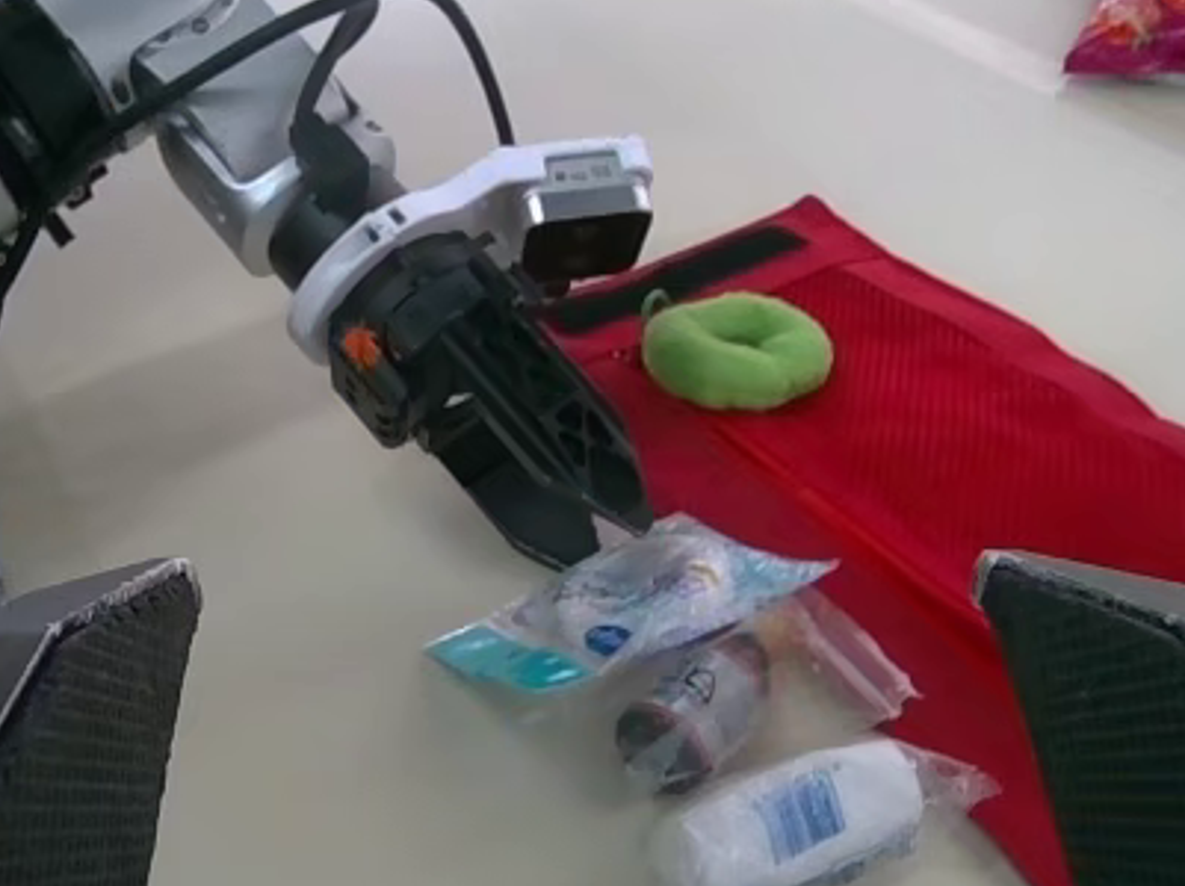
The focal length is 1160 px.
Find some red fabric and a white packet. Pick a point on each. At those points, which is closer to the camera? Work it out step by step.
Red fabric: at (958, 438), depth ≈ 38.9 cm
White packet: at (814, 816), depth ≈ 28.2 cm
Compare the depths: 28.2 < 38.9
Answer: white packet
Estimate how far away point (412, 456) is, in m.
0.41
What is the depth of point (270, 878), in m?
0.29
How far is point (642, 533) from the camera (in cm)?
33.5
